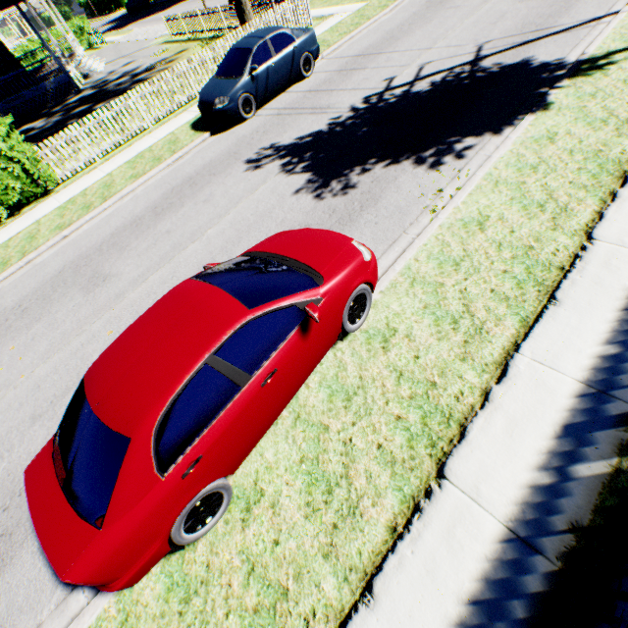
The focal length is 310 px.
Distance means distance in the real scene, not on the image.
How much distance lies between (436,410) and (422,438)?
0.37m

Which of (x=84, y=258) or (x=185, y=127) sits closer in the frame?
(x=84, y=258)

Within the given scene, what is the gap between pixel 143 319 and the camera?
143 inches

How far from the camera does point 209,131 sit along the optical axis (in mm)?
10680

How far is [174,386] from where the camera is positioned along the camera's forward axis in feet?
9.51

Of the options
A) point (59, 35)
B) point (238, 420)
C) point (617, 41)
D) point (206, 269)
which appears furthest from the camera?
point (59, 35)

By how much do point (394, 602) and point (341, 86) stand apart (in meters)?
12.5

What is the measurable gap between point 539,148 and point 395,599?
289 inches

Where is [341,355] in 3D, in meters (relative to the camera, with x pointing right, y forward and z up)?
(0.39, 4.42, -0.59)

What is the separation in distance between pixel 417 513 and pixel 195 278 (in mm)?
3656

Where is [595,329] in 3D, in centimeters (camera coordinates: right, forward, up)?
(337, 377, -18)

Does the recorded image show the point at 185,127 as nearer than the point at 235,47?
No

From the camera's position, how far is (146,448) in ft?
9.12

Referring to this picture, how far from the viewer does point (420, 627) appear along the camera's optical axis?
2705 mm

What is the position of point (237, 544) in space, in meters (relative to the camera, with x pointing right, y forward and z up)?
(-0.83, 3.41, -2.50)

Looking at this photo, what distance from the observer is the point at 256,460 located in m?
3.88

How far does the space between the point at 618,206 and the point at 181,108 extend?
49.9ft

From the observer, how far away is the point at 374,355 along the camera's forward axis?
4.29 meters

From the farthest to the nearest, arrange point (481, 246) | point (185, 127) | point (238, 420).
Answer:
point (185, 127) > point (481, 246) > point (238, 420)

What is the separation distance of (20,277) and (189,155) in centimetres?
595

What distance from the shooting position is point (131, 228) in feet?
27.4

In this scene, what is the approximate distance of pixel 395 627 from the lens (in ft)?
9.00
